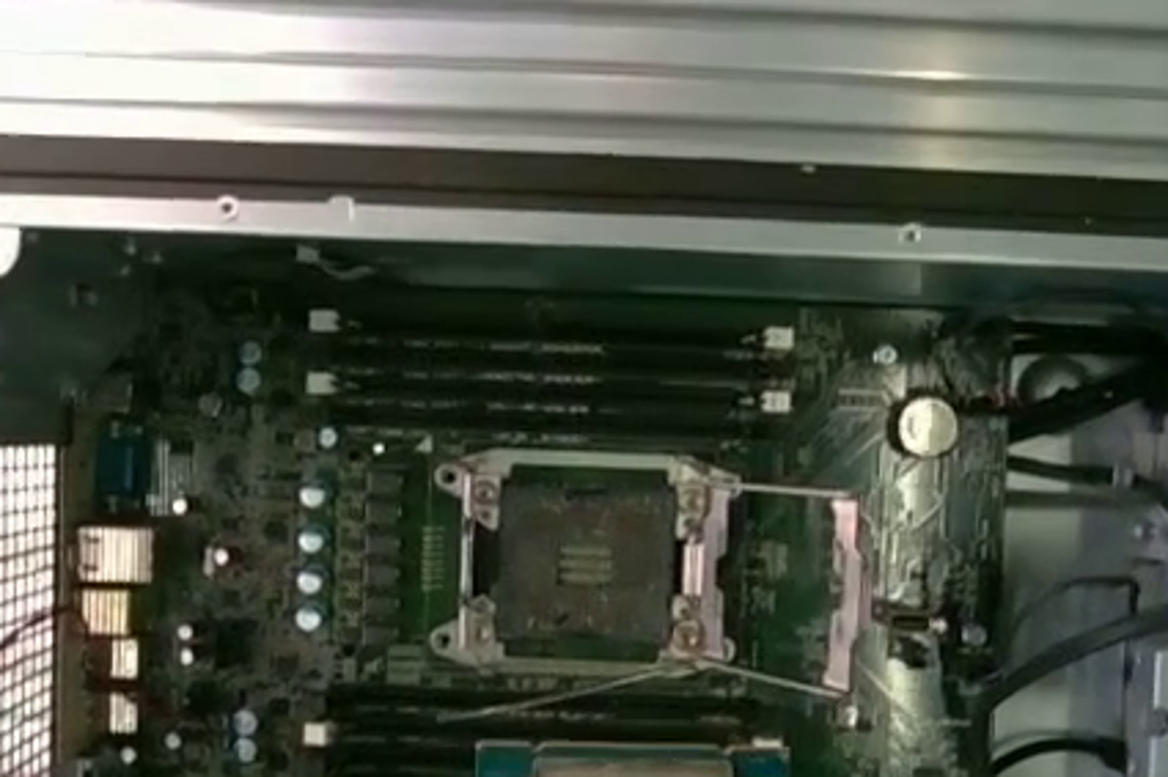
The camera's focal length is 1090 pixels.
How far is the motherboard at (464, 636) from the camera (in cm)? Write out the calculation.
True span ≈ 29.8 cm
Edge pixels: (89, 628), (990, 649)
Span in pixels = √((990 − 89)² + (649 − 628)²) = 901 px
Depth = focal length × true span ÷ span in pixels = 1090 × 29.8 ÷ 901 = 36.1 cm
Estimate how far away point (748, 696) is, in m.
0.372
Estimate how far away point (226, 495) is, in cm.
36.8
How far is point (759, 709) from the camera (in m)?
0.371
